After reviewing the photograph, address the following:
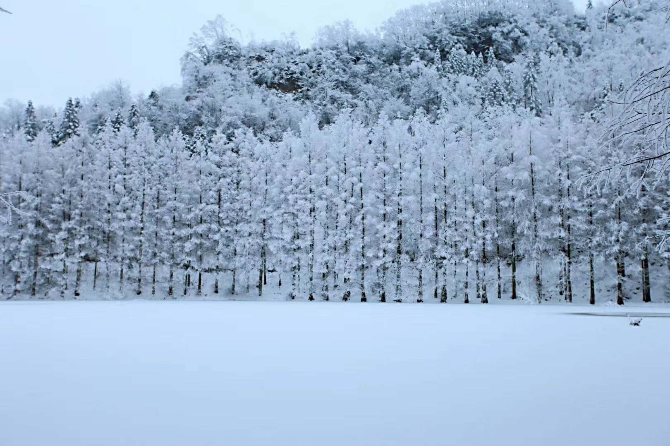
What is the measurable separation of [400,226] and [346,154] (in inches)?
298

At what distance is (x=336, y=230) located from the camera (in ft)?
124

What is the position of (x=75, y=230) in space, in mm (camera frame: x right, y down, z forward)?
(-21226, 593, 39125)

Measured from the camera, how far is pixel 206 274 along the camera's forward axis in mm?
44812

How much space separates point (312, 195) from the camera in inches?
1512

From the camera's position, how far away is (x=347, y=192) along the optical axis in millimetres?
38344

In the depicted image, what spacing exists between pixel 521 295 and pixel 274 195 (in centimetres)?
2045

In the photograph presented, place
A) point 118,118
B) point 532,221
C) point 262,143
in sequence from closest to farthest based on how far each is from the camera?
point 532,221 < point 262,143 < point 118,118

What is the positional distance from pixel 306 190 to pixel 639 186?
34.1 m

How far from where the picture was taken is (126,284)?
41.3 metres

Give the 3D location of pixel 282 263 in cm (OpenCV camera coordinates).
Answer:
(-429, 334, 3912)

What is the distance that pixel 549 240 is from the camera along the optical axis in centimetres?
3428

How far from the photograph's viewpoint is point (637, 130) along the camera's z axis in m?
4.64

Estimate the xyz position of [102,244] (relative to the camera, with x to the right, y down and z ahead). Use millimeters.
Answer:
(-19377, 1809, 39781)

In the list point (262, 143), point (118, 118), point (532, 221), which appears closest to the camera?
point (532, 221)

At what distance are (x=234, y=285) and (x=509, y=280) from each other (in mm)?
22696

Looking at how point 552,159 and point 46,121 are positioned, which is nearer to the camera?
point 552,159

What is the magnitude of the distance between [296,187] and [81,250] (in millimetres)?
18254

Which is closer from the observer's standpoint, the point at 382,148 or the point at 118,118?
the point at 382,148

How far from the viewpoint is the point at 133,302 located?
111ft

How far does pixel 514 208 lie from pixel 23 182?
39.0m

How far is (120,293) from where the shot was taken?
3797 cm

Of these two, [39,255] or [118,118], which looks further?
[118,118]
